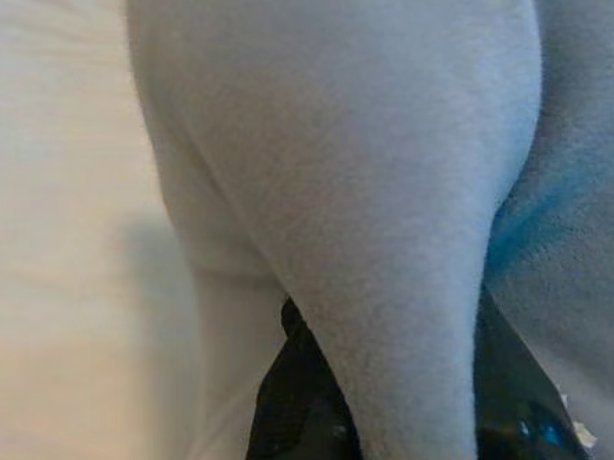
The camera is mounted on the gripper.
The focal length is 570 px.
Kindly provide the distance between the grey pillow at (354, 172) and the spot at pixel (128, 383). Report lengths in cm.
31 centimetres

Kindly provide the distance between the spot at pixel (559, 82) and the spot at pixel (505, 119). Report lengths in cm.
2 centimetres

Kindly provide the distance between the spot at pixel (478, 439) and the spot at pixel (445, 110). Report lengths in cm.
4 centimetres

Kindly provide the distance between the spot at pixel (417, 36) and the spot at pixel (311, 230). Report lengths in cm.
3 centimetres

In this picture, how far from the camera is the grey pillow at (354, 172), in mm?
60 millimetres

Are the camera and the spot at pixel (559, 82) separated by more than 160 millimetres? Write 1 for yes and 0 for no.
0

